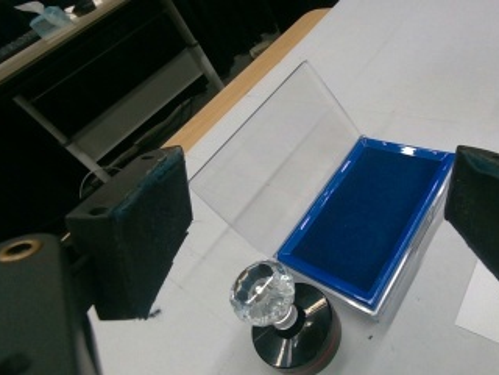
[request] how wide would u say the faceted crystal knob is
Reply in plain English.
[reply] To grasp the faceted crystal knob, the gripper must open about 3.2 centimetres.
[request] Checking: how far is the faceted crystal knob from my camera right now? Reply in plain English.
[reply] From where the picture was taken, the faceted crystal knob is about 16.8 centimetres away.
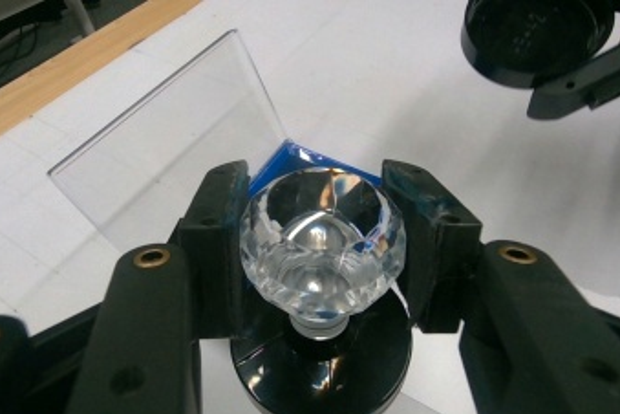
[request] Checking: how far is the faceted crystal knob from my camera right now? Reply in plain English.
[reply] From where the picture was taken, the faceted crystal knob is about 9.1 centimetres away.
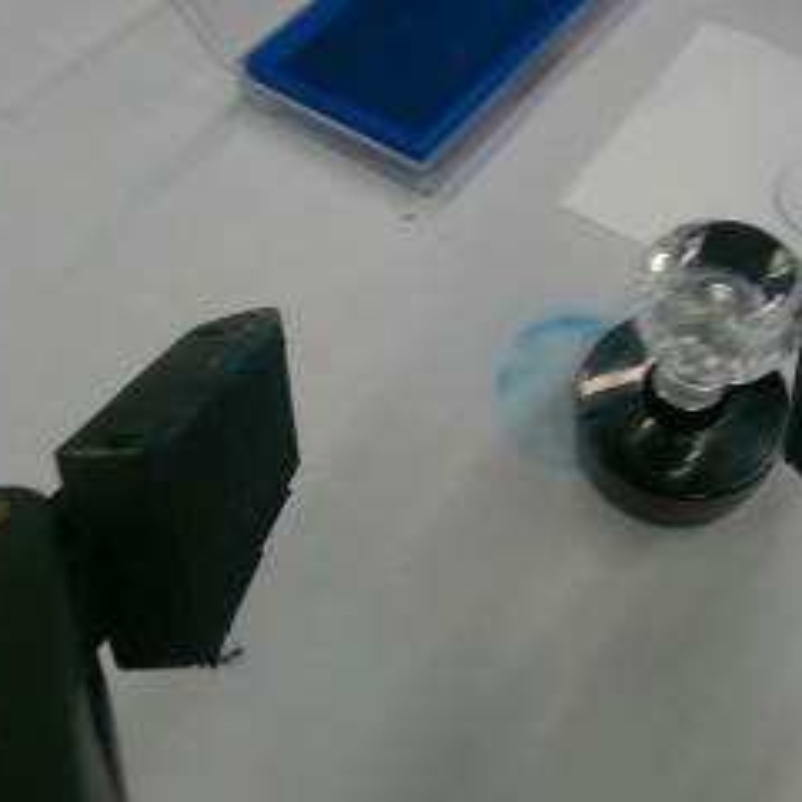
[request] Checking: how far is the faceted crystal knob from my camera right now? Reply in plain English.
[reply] From where the picture was taken, the faceted crystal knob is about 13.5 centimetres away.
